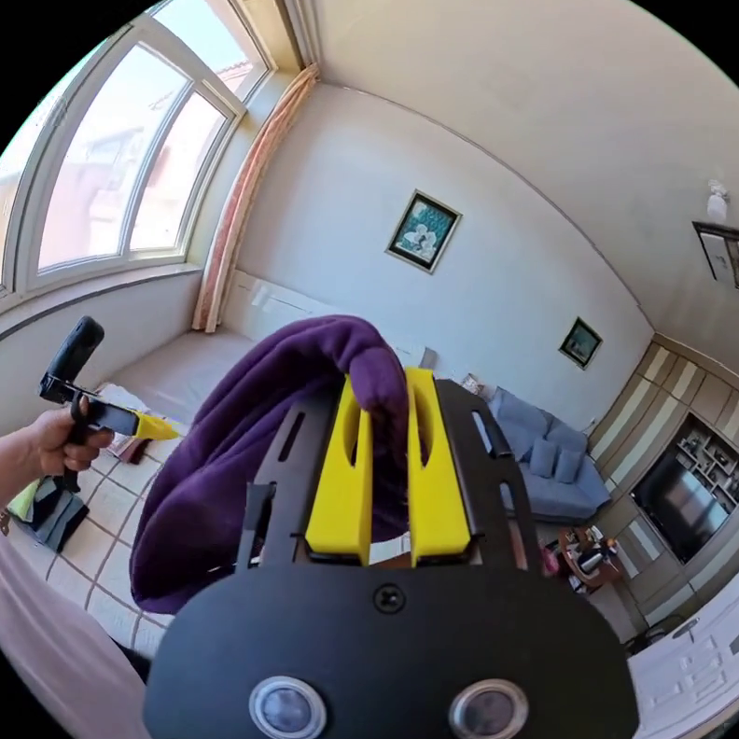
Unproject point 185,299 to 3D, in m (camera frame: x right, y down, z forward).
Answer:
(-1.467, -0.584, 1.793)

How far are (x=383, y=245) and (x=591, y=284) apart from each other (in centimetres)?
246.8

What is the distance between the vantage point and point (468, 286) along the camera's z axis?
2381 millimetres

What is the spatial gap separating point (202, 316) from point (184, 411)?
1.126m

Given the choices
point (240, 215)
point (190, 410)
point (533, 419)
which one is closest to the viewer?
point (190, 410)

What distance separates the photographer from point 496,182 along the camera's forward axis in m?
2.065

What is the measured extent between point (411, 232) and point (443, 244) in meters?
0.328

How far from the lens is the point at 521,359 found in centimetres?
258.5

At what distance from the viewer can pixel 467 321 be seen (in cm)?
247.3

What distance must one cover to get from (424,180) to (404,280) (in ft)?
3.255

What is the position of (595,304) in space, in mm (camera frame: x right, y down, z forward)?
(2702, -891, 2391)

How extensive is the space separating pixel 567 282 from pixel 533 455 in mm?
2052

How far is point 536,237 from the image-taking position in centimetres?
221.0

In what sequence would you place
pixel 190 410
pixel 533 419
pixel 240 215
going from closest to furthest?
pixel 190 410 → pixel 240 215 → pixel 533 419

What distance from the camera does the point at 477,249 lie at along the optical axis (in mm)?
2274

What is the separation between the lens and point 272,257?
2.221m

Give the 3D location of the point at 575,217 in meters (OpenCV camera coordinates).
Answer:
(2.182, -1.773, 2.063)

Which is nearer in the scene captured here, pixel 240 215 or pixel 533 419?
pixel 240 215

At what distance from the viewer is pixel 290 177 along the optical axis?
1.973m

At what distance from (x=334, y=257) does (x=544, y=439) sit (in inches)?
120.14

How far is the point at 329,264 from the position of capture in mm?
2283

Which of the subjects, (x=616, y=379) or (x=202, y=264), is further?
(x=616, y=379)
